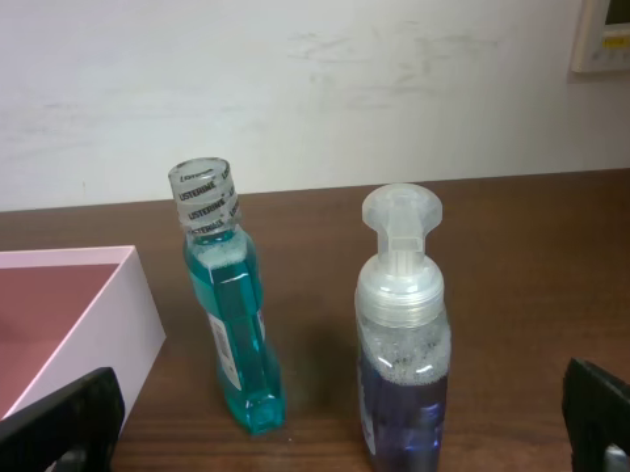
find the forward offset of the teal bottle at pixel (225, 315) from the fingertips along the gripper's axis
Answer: ~11.5 centimeters.
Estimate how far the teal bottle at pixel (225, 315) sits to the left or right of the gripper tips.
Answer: Left 5.4 centimeters.
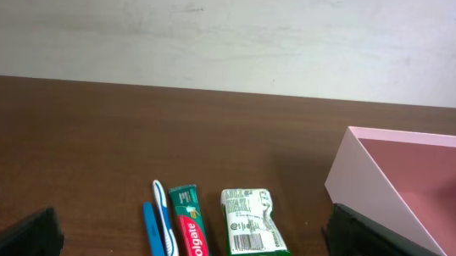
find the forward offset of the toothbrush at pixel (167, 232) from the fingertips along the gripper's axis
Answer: ~13.0 centimeters.
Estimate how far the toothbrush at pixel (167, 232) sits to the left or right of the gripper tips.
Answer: Left 2.9 centimeters.
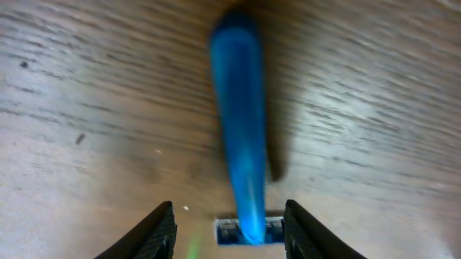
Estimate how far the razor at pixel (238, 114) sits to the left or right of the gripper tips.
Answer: Right 0.3 centimeters.
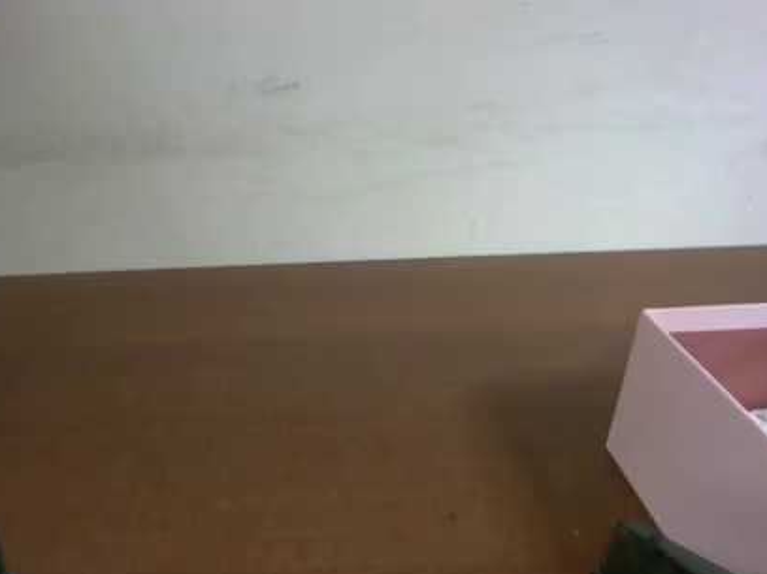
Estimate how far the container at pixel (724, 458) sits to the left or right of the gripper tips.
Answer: Right 17.6 centimeters.
